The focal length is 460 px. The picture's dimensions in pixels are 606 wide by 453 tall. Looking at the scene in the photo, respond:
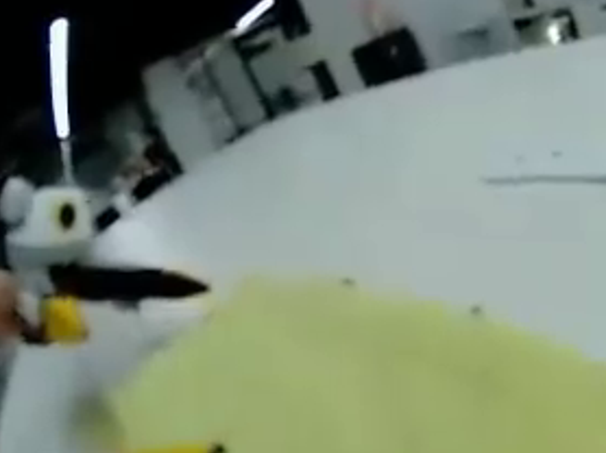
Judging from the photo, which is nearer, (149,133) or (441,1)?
(441,1)

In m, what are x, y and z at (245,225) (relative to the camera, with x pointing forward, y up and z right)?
(0.640, 0.002, -0.082)

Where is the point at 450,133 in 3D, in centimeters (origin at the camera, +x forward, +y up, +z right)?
(55.4, 12.0, 18.5)

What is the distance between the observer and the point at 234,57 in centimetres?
600.9

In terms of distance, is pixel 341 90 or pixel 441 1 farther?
pixel 341 90

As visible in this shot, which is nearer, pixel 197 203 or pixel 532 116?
pixel 532 116

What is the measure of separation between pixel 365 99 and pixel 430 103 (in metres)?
0.465

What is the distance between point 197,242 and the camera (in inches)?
27.23

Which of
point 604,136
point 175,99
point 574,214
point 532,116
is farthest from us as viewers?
point 175,99

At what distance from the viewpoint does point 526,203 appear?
308mm

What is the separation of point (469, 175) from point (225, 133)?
5.943 meters

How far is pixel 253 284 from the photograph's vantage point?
0.424 m

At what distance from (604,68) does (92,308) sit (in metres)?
0.881

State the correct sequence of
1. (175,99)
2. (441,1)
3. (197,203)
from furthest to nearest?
(175,99) > (441,1) > (197,203)

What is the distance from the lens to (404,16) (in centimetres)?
254.9

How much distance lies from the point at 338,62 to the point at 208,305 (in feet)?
9.898

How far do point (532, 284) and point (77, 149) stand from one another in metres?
5.957

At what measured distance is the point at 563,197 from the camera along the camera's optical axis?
0.941 feet

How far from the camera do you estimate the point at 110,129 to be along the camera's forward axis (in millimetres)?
5421

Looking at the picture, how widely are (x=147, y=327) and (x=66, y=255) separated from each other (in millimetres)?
138

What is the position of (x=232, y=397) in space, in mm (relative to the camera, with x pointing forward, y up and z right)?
(278, -107, -50)

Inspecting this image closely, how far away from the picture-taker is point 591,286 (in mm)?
199

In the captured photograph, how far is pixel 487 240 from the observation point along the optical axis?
0.953ft
